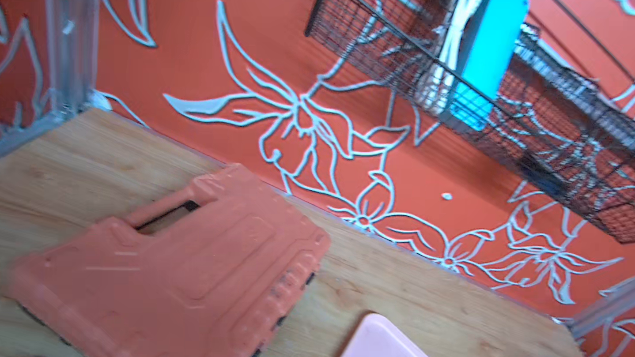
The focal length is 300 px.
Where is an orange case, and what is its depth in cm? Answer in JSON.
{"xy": [173, 302], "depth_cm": 27.1}
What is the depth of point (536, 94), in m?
0.457
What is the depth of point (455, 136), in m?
0.526
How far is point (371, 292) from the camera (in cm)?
49.9
